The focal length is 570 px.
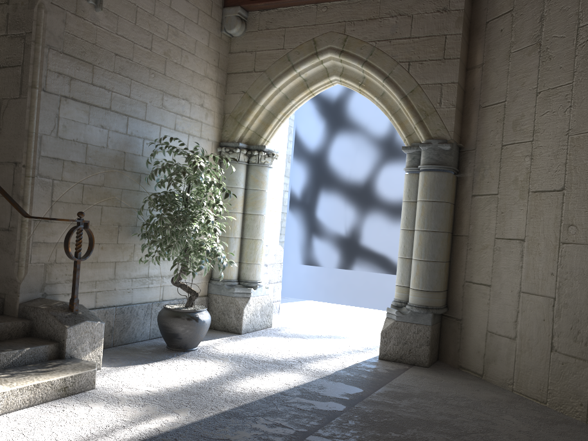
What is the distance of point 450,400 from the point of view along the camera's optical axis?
3482 millimetres

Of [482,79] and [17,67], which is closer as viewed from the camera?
[17,67]

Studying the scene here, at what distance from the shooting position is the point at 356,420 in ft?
9.71

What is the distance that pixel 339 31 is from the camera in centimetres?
486

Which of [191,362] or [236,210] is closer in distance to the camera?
[191,362]

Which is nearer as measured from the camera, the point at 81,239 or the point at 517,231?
the point at 81,239

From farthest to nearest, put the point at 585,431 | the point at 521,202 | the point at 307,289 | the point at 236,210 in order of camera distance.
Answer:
the point at 307,289 → the point at 236,210 → the point at 521,202 → the point at 585,431

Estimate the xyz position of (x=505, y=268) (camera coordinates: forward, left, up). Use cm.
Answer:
(400, -149, -34)

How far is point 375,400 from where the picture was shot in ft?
11.0

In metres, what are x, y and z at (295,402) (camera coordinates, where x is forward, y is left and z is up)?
(3.19, -0.01, -1.03)

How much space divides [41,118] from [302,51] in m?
2.34

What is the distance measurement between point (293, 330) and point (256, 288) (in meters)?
0.61

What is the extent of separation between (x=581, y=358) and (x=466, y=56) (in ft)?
8.31

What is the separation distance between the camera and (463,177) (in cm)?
457

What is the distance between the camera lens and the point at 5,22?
144 inches

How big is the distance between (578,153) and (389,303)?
24.9ft

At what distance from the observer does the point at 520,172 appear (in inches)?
156

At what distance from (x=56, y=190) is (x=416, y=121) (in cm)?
270

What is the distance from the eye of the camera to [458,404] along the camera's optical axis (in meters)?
3.43

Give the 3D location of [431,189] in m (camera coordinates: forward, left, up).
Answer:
(4.40, -1.06, 0.24)

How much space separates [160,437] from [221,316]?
2.68 meters

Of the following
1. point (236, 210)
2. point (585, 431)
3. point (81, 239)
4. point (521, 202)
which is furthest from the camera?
point (236, 210)

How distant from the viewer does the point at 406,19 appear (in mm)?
4603
